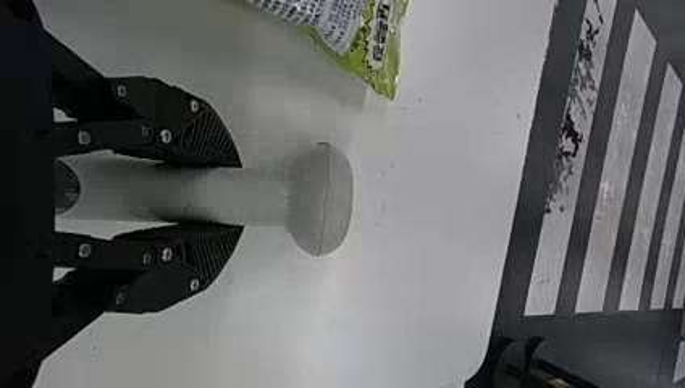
the spot at pixel (281, 94) distance to camera (millimetres) ... 242
distance camera to the spot at pixel (401, 178) (millimetres) ... 315
line length the spot at pixel (550, 165) to the spot at pixel (281, 94) (millimetres) ... 2162
the spot at pixel (298, 70) depth (from camera) (millimetres) ... 247
measured depth of the spot at pixel (475, 23) (millimetres) ... 354
the spot at pixel (645, 31) behind the spot at pixel (550, 165) (depth) (millimetres) ... 657
the spot at pixel (668, 65) depth value (millimetres) ... 3084
